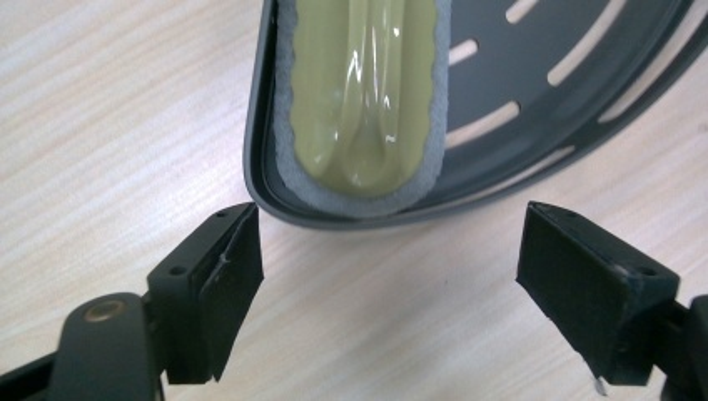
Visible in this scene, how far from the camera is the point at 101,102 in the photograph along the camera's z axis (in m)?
0.177

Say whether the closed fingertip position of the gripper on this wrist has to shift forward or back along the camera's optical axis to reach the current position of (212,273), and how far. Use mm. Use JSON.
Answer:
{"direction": "back", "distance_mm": 42}

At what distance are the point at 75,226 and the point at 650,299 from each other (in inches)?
8.76

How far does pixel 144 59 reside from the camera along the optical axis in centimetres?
17.8

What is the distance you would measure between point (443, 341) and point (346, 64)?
154 millimetres

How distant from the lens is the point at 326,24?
142 millimetres

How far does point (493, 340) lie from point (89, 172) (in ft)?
0.759

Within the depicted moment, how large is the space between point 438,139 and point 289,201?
0.246 ft

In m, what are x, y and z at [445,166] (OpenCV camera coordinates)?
(0.049, -0.018, 0.191)

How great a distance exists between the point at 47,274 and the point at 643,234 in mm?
323

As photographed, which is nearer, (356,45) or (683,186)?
(356,45)

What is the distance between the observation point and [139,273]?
182 mm

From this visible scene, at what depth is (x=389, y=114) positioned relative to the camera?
144 mm

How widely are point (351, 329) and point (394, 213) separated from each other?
74mm

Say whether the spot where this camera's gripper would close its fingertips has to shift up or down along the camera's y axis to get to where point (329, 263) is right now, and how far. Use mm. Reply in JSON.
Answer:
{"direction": "down", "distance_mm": 27}

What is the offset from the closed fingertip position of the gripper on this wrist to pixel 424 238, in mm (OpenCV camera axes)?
(29, 14, 84)

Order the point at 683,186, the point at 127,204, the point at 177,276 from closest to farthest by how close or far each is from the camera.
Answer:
the point at 177,276 < the point at 127,204 < the point at 683,186

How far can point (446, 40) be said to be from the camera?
16.8 centimetres

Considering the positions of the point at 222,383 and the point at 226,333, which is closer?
the point at 226,333

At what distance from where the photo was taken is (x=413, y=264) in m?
0.196

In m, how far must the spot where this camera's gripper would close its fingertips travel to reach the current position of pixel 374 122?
0.048

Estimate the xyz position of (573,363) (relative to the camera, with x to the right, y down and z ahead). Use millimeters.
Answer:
(129, 95, 209)

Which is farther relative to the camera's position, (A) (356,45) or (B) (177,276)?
(A) (356,45)

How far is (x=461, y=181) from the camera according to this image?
194 mm

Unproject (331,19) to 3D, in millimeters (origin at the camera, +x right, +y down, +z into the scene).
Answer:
(-8, -71, 141)

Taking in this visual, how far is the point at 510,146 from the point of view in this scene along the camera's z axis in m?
0.195

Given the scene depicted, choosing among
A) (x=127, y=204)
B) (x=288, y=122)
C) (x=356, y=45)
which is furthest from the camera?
(x=127, y=204)
